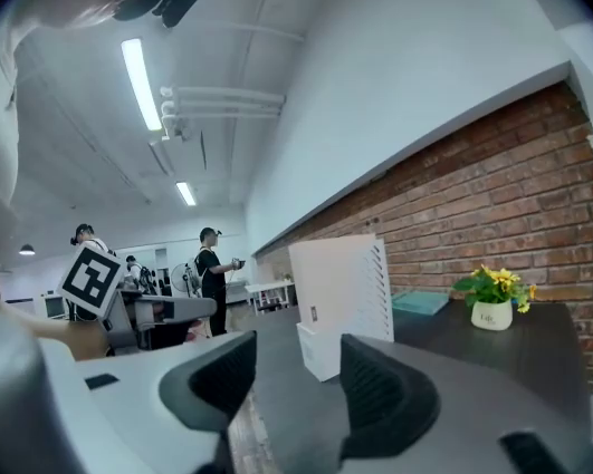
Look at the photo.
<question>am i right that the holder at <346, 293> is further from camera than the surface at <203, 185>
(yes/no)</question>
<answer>no</answer>
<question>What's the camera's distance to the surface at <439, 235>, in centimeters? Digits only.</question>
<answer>60.9</answer>
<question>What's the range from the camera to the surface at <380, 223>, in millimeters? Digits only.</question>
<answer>919</answer>
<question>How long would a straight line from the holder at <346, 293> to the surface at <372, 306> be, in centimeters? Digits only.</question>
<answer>9.6</answer>
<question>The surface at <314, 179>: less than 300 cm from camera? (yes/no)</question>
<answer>yes</answer>
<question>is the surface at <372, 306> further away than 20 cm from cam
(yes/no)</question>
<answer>yes</answer>
